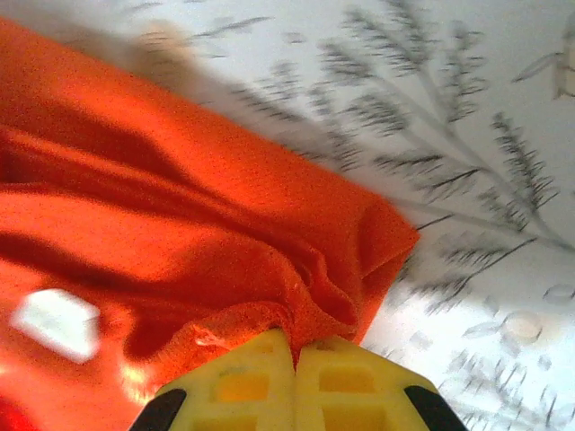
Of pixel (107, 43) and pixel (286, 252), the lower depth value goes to pixel (286, 252).
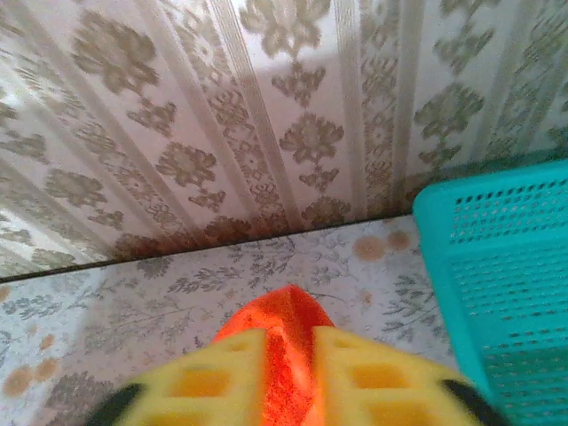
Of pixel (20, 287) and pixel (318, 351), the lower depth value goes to pixel (318, 351).
